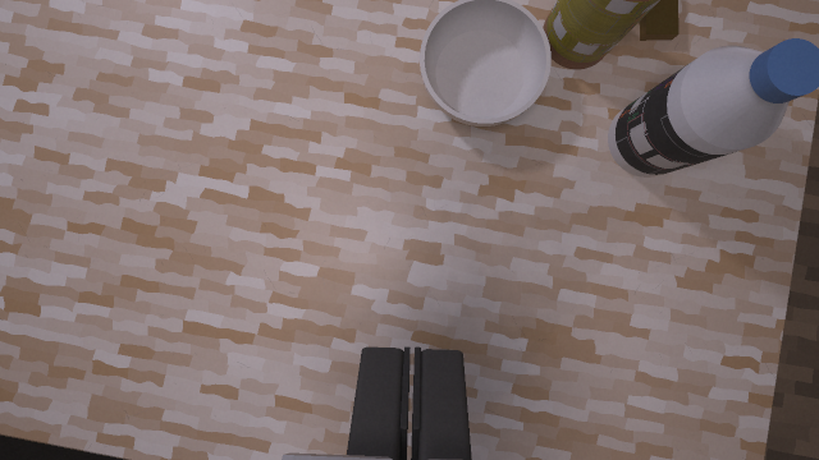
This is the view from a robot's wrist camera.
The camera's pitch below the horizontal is 87°.
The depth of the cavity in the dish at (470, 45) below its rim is 1.2 inches.
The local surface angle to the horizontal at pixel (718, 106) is 58°.
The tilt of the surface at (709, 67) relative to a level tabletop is 58°.
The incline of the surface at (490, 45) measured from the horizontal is 0°.
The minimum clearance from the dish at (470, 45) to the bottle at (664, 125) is 2.6 inches.
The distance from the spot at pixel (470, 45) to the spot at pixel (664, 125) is 6.8 inches.
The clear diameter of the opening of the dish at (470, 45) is 3.8 inches.
